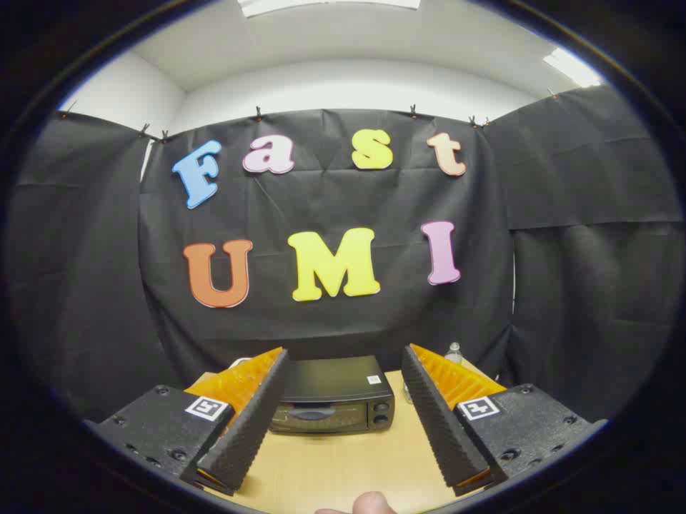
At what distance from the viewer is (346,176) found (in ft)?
3.26

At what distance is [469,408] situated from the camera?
0.06 meters

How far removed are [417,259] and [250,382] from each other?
930 millimetres

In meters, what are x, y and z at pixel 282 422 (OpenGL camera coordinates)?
(-0.147, -0.448, -0.404)

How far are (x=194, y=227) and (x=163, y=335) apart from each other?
23.19 inches

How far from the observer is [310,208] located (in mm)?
954

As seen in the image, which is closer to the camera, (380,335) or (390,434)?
(390,434)

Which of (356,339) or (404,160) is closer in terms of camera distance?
(356,339)

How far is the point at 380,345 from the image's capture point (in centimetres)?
86.6

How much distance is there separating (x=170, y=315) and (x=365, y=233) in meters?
0.96

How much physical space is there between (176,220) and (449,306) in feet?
4.29

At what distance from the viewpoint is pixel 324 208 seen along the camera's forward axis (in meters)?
0.96

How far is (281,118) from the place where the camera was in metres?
1.00

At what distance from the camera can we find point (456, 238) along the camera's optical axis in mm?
967

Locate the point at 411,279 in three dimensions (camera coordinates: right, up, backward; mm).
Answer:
(280, -105, -929)

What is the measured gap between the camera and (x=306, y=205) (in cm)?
95.4

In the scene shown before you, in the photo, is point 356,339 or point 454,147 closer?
point 356,339
